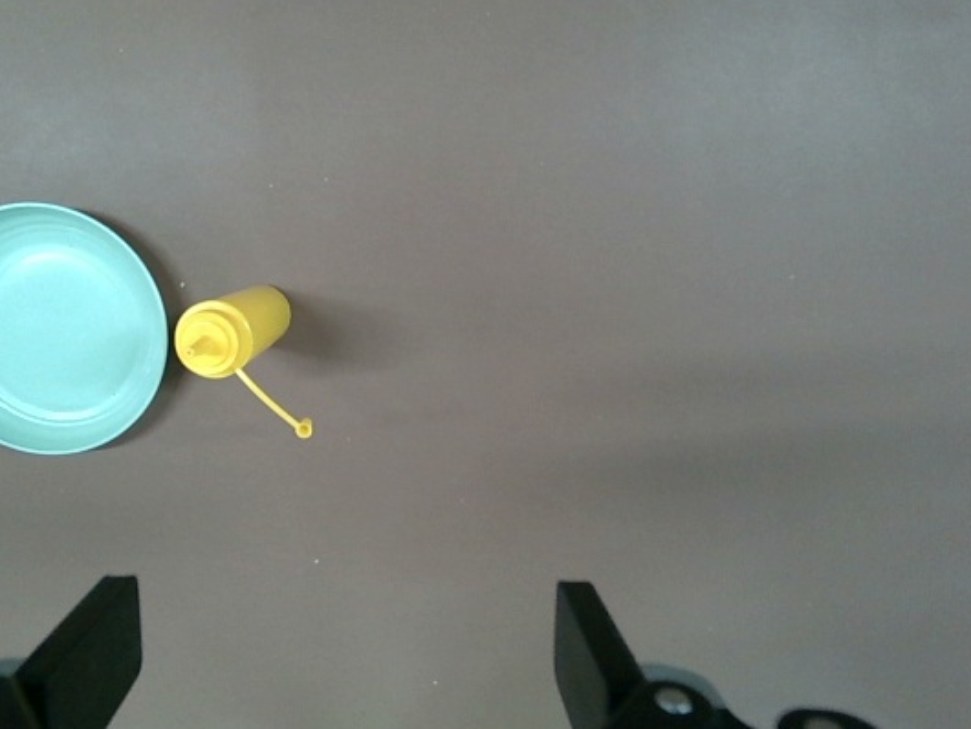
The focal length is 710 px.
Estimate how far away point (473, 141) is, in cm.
53.9
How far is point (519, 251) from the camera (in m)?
0.551
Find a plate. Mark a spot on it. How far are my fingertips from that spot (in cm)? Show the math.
Where the fingertips would meet: pixel (353, 596), depth ~ 16.4 cm
Plate: pixel (39, 308), depth ~ 56.4 cm
Ahead = object depth - fingertip depth = 56.4 - 16.4 = 40.0 cm
Right of the fingertips ~ -27.8 cm
Down from the fingertips ~ -8.3 cm
Total distance = sqrt(ahead**2 + right**2 + down**2) = sqrt(40.0**2 + (-27.8)**2 + (-8.3)**2) = 49.4 cm
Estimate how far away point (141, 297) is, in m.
0.555
